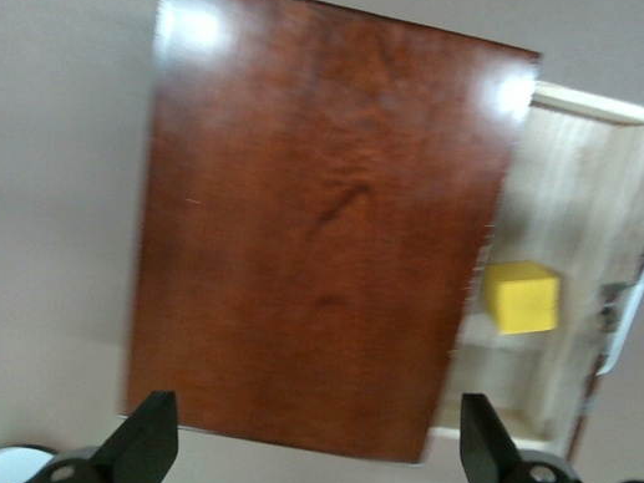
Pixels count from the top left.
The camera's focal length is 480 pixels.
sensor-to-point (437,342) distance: 14.9 inches
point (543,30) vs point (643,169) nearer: point (643,169)
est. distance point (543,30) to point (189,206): 16.6 inches
